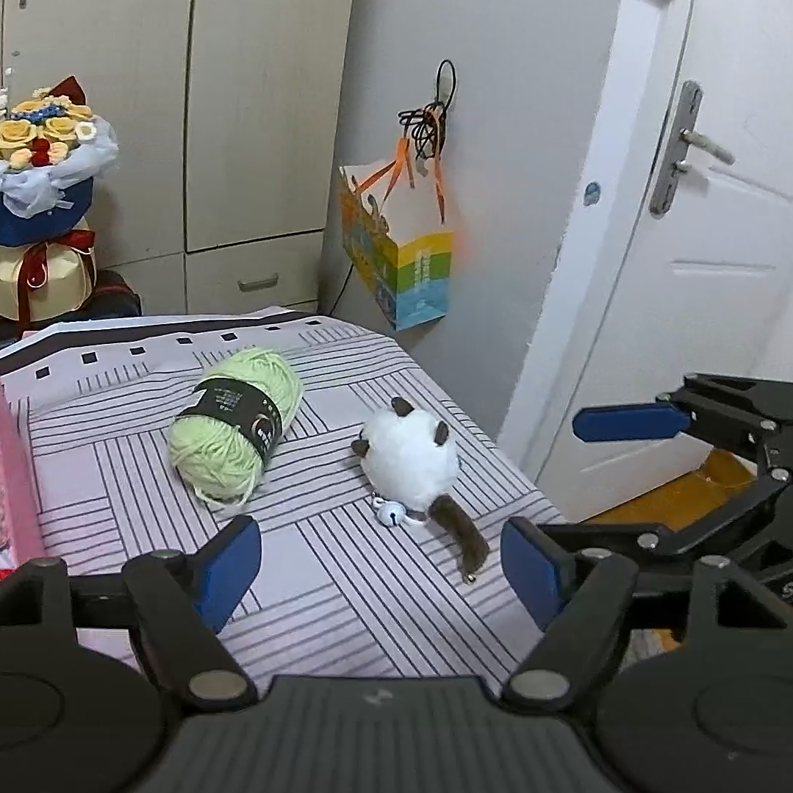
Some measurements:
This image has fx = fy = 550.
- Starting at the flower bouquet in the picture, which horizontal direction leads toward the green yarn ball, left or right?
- Right.
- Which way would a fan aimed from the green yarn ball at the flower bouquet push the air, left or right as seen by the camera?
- Left.
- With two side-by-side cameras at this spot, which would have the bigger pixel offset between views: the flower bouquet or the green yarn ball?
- The green yarn ball.
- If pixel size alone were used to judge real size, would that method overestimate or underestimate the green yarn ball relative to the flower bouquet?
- Overestimate.
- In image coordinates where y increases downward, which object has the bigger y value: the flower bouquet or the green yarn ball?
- The green yarn ball.
